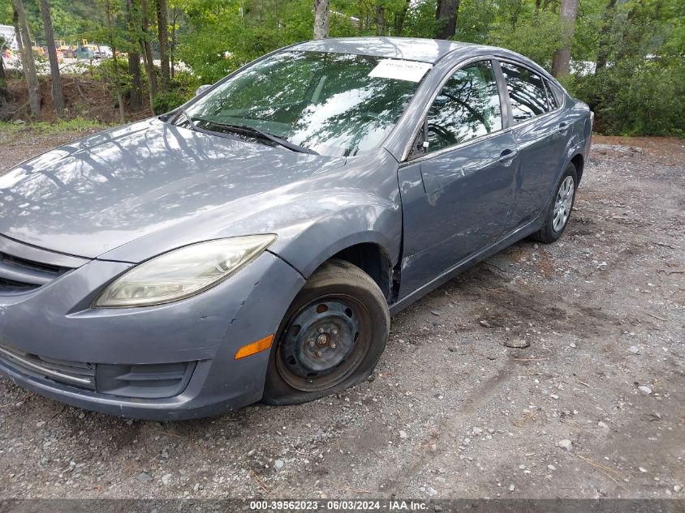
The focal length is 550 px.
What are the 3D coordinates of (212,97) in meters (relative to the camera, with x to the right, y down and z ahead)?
(-0.88, -1.07, 3.73)

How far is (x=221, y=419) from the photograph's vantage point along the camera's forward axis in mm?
2586

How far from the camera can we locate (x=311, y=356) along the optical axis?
8.60 feet

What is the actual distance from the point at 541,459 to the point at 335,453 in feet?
3.02

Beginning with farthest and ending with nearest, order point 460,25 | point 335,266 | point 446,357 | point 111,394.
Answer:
point 460,25 → point 446,357 → point 335,266 → point 111,394

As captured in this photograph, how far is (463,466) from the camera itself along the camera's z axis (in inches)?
94.6

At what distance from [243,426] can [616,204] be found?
5.28 m

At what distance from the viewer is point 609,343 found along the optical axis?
11.4 feet

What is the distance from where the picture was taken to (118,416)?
2.29 meters

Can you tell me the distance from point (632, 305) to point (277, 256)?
2.93 metres

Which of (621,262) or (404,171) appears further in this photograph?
(621,262)

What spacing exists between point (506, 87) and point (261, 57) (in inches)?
70.6

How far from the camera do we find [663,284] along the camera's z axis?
4338mm

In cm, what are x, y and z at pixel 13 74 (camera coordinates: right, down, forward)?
(-1210, -669, 2037)

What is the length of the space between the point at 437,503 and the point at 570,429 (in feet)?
2.87

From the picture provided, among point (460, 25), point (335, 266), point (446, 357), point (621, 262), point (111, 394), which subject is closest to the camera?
point (111, 394)

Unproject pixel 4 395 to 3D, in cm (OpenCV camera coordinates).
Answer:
(-164, 68, 269)

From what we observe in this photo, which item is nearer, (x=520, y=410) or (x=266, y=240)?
(x=266, y=240)

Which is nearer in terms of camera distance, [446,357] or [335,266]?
[335,266]

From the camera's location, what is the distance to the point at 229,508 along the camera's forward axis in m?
2.12

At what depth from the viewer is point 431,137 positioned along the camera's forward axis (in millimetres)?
3119

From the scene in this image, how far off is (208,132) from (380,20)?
11808 mm

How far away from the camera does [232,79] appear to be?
3.89 m
